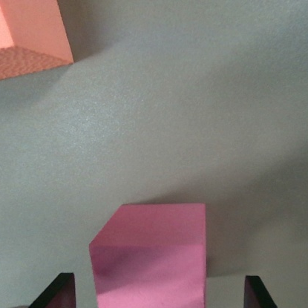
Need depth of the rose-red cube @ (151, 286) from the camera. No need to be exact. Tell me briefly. 15 cm or so.
